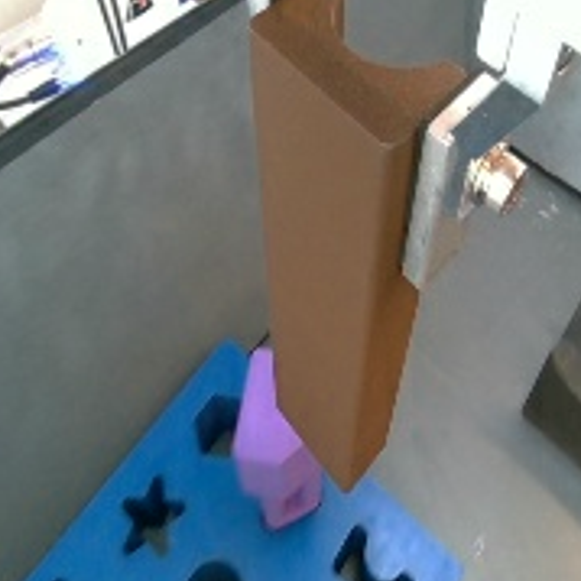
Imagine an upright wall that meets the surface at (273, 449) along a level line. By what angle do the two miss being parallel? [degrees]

90 degrees

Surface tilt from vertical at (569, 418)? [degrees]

2 degrees

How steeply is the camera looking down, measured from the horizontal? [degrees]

53 degrees

